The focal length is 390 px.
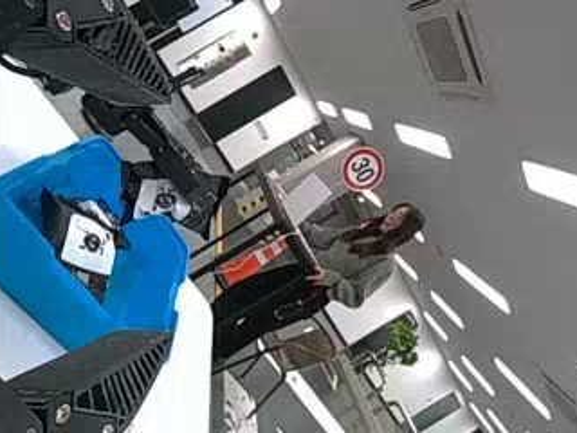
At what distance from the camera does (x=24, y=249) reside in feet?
1.165

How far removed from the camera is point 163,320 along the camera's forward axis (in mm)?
494

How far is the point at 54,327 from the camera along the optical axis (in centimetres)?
39.2

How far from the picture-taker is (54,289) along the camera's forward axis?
0.372 meters

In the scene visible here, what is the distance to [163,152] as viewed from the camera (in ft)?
1.508

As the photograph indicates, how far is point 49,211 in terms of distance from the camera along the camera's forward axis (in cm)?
45.0

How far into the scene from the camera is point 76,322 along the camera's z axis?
389 mm

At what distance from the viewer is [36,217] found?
17.65 inches
